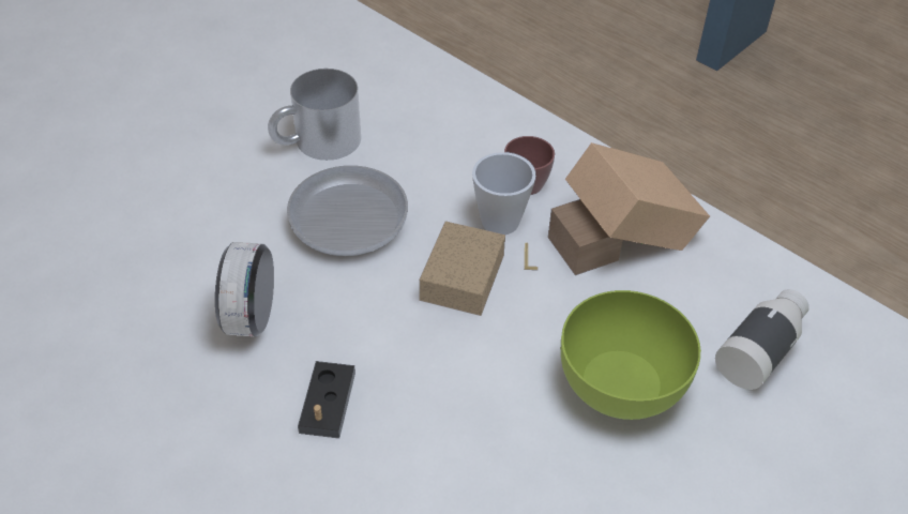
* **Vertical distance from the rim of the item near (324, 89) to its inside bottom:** 67 mm
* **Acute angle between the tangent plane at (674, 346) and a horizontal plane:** 65 deg
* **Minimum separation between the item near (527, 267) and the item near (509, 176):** 19 mm
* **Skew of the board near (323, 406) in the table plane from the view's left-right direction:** 82 deg
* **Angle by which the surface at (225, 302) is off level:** 58 deg
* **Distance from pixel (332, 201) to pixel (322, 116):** 91 mm
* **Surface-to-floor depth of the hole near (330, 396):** 4 mm
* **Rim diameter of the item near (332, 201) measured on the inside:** 117 mm
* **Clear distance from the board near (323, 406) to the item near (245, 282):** 58 mm
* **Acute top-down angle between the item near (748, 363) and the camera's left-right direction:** 49 deg
